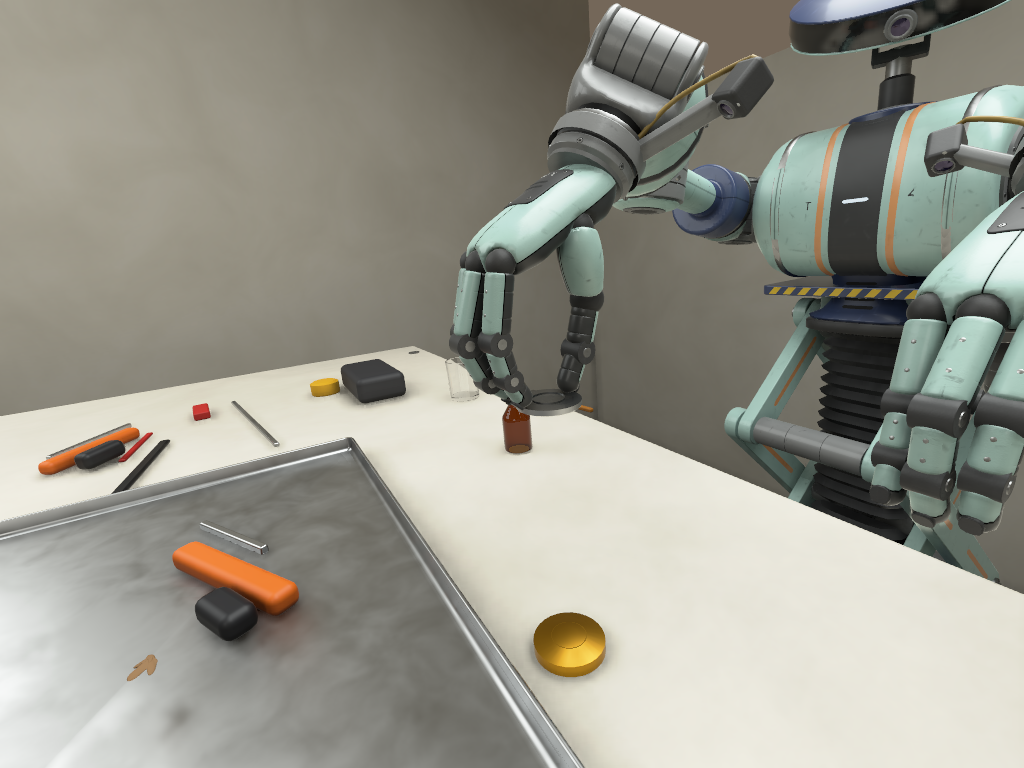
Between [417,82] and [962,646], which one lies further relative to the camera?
[417,82]

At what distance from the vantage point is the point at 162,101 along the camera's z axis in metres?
1.717

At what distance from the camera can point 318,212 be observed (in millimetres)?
2017

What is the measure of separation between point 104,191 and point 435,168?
1216 mm

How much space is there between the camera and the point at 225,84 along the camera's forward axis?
5.877 ft

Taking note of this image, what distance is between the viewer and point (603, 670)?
362 mm

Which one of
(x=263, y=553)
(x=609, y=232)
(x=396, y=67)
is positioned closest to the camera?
(x=263, y=553)

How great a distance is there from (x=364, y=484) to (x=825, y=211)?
0.754 metres

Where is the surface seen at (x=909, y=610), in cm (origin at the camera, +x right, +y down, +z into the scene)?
(31.7, 18.1, 39.2)

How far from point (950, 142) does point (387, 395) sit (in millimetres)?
995

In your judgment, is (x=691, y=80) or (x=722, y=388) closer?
(x=691, y=80)

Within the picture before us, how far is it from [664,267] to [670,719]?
2.157 m

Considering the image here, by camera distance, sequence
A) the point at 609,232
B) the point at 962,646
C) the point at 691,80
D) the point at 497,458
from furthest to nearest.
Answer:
the point at 609,232, the point at 497,458, the point at 962,646, the point at 691,80

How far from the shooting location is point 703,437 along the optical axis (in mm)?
2251

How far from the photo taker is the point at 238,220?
1.890 meters

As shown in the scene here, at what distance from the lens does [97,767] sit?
12.48 inches

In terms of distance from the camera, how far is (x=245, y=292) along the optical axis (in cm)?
194.7

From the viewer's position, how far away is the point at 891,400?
23.3 cm

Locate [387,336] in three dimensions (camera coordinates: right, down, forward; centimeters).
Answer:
(-57.0, -21.7, 224.9)

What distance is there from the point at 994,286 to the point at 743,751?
11.24 inches

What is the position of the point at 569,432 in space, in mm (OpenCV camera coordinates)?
(97, 82, 828)

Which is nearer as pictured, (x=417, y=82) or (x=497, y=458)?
(x=497, y=458)

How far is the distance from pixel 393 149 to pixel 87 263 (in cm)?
119.8
